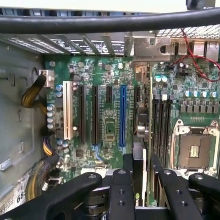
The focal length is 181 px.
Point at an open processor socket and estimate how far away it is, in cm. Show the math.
Location: (196, 149)
Edge pixels: (170, 147), (218, 150)
Size in pixels = sqrt((218 - 170)**2 + (150 - 147)**2) = 48 px
Physical size ~ 7.6 cm
Depth = focal length * physical size / size in pixels = 181 * 7.6 / 48 = 28.7 cm
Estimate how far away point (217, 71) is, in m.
0.269
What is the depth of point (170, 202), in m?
0.079
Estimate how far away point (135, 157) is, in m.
0.139
